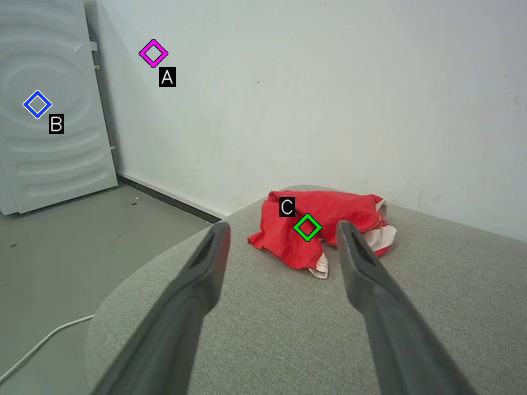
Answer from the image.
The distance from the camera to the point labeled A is one hundred five centimetres.
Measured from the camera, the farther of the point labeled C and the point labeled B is the point labeled B.
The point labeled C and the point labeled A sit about one hundred two centimetres from each other.
